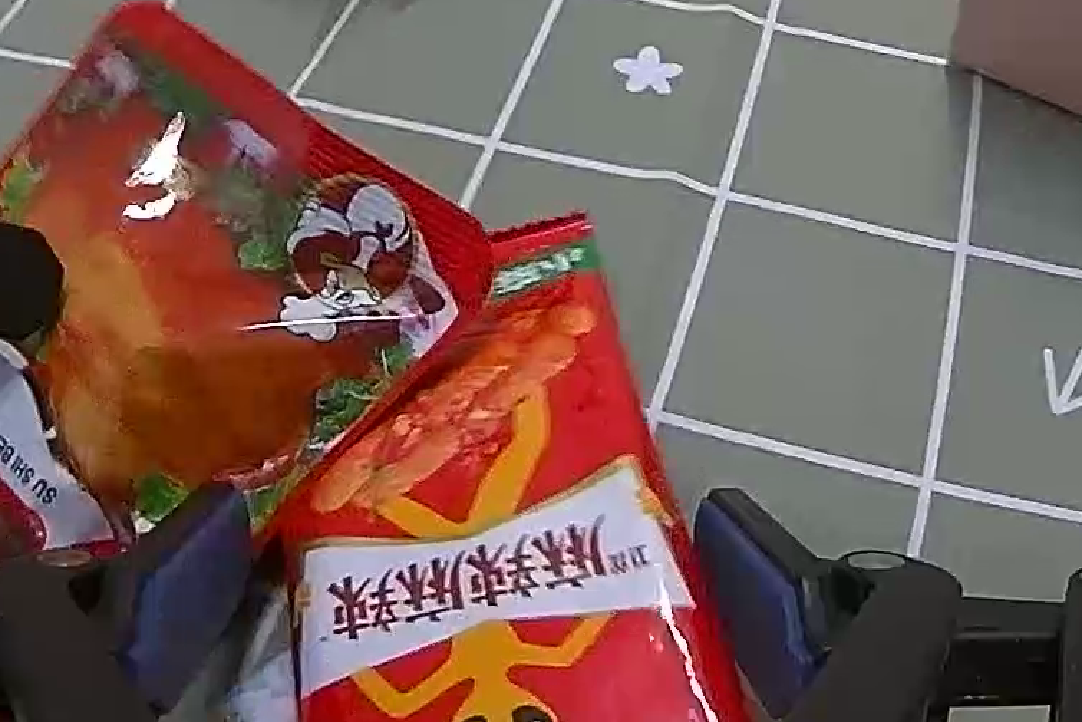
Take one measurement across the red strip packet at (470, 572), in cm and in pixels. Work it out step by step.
True size: about 5.2 cm
Opposite edges: (297, 628), (676, 507)
Size in pixels = sqrt((676 - 297)^2 + (628 - 507)^2) = 398 px
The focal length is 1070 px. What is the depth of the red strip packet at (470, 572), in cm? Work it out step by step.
Depth = focal length * true size / size in pixels = 1070 * 5.2 / 398 = 14.0 cm
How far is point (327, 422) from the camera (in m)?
0.164
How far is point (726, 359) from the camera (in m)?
0.182
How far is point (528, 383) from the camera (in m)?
0.152
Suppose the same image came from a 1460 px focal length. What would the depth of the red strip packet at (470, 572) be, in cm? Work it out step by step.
Depth = focal length * true size / size in pixels = 1460 * 5.2 / 398 = 19.1 cm
